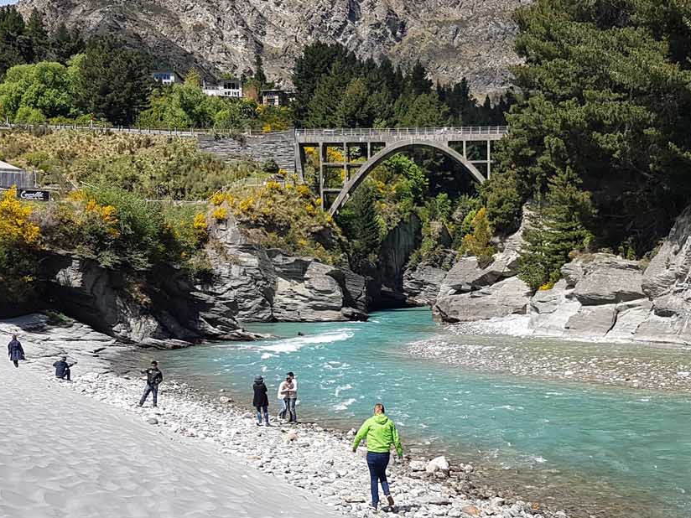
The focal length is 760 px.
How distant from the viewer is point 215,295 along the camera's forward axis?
52.0m

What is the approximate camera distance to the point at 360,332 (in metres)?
45.9

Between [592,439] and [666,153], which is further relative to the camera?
[666,153]

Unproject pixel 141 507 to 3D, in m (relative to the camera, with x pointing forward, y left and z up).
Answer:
(8.28, 2.13, -2.65)

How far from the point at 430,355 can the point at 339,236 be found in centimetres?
3574

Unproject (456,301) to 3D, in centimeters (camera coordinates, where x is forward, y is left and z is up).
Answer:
(4908, -738, -281)

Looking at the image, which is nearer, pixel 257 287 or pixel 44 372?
pixel 44 372

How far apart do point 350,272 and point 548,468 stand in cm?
4920

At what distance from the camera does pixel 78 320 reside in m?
40.4

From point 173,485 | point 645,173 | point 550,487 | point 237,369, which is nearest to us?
point 173,485

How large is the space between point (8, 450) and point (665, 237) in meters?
33.8

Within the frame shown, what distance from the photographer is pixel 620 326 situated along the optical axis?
33652mm

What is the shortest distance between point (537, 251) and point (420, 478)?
31.7 metres

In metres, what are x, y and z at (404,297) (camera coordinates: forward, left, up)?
(79.05, -6.37, -4.05)

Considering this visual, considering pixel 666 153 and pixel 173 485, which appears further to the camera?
pixel 666 153

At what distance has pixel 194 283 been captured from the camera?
49893 mm

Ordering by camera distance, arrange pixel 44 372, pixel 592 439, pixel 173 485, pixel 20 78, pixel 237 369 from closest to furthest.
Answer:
pixel 173 485
pixel 592 439
pixel 44 372
pixel 237 369
pixel 20 78

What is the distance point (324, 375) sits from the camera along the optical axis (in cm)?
2668

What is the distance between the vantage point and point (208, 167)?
6822 cm

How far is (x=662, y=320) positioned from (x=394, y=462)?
21529 mm

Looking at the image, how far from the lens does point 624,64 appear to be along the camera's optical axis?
102 ft

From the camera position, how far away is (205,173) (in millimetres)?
67153

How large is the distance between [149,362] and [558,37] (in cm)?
2570
